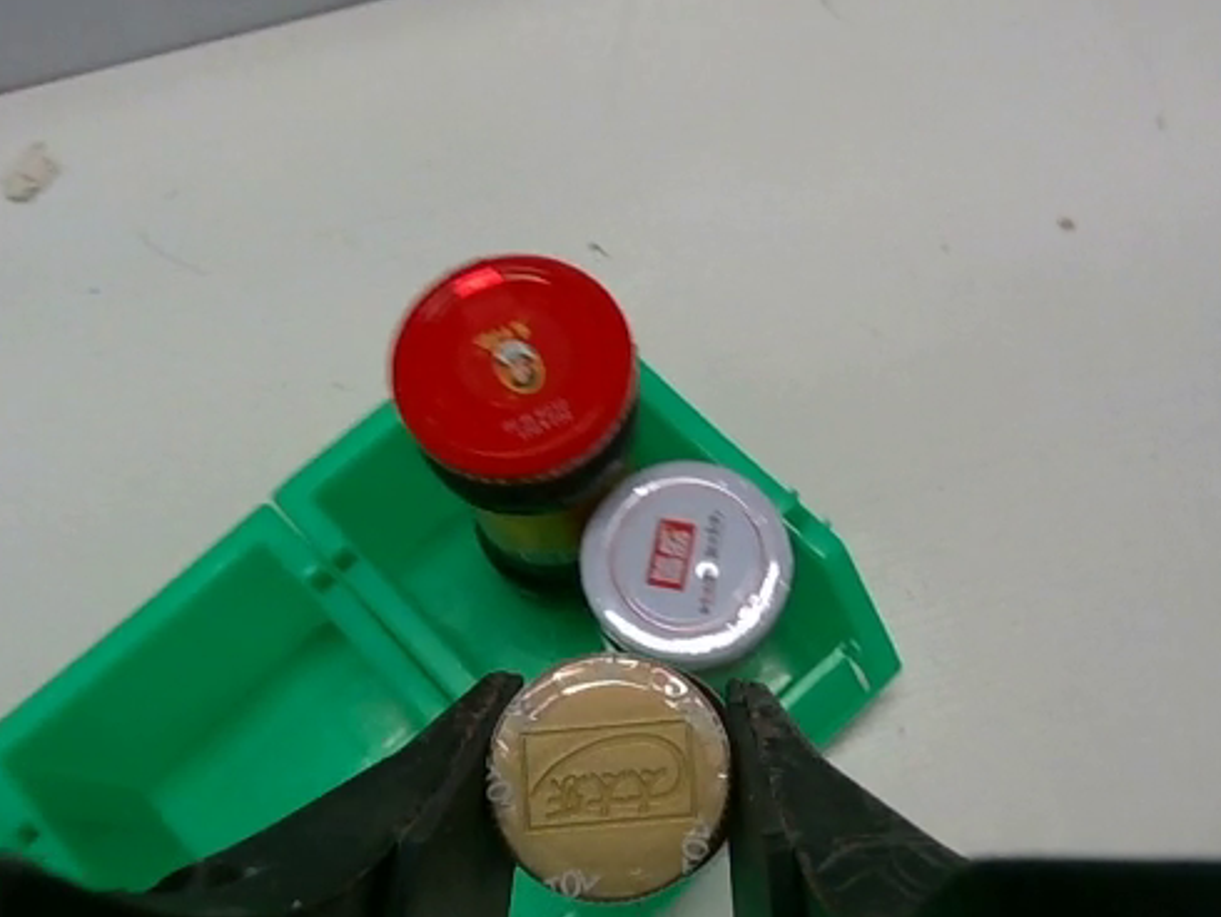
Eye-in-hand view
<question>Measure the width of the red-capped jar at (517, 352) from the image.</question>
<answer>about 2.4 inches</answer>
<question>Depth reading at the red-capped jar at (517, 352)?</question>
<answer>about 10.2 inches</answer>
